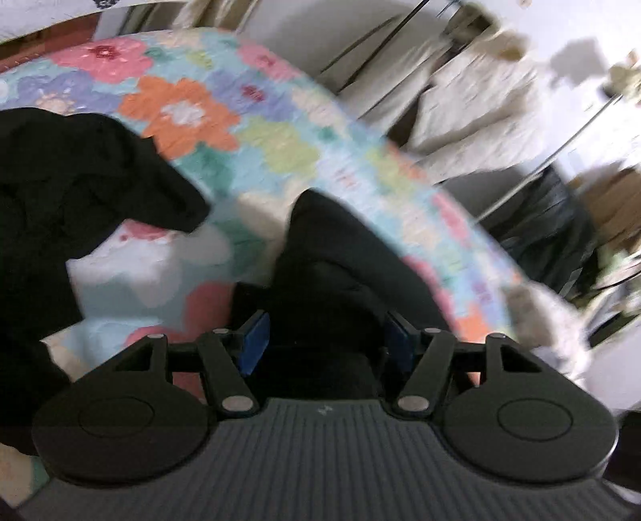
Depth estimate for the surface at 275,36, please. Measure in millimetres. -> 1035mm
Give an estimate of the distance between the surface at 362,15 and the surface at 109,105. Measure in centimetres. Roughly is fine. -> 115cm
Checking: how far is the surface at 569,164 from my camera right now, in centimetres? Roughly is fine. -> 112cm
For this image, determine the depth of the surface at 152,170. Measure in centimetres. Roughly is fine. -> 21cm
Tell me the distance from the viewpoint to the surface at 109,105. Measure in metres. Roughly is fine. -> 0.23m
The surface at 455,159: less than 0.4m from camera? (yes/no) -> No
